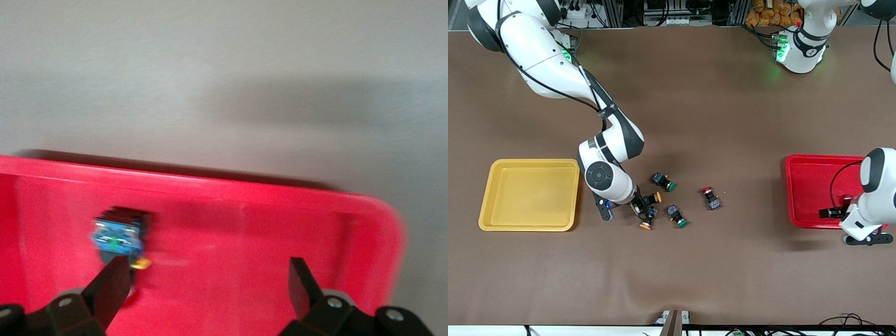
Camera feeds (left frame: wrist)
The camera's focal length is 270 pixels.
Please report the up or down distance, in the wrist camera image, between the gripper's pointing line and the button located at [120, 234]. Up 1.1 centimetres
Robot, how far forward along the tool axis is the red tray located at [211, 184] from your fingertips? 2.8 centimetres
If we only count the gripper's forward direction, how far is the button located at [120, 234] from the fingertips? 3.9 centimetres
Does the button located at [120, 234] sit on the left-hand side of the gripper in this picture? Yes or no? Yes
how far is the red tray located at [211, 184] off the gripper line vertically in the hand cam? Up 5.0 centimetres
